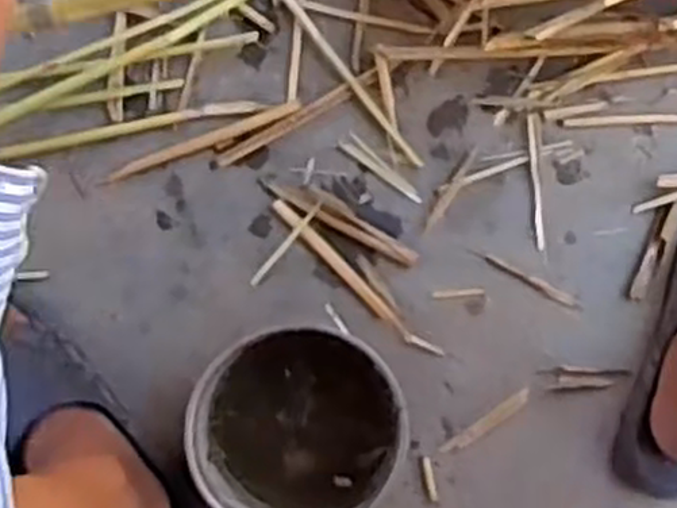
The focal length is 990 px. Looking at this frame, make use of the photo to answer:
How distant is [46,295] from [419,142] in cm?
32.8

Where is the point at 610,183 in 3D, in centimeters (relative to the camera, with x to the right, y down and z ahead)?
(23.4, -6.1, 82.5)

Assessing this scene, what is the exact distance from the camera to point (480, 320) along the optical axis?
82.1cm

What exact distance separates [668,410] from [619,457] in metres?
0.059

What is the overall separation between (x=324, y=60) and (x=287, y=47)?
1.36 inches

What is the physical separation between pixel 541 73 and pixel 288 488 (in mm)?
401

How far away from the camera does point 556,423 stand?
823 millimetres

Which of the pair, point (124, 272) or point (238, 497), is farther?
point (124, 272)

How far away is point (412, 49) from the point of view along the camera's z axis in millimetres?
830

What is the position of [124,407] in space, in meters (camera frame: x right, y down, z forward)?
(-0.168, 0.124, 0.834)

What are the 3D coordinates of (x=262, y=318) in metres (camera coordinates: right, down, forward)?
(-0.059, 0.053, 0.833)

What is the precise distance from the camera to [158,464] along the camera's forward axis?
2.696 feet

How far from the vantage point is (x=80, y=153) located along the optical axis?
2.767 ft

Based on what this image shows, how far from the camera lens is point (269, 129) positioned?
83.3cm

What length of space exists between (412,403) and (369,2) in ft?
1.110

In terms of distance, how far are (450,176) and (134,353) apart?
298 millimetres

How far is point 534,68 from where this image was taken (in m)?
0.831

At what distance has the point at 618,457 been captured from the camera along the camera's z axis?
0.813 m

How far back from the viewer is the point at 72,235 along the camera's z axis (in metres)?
0.849
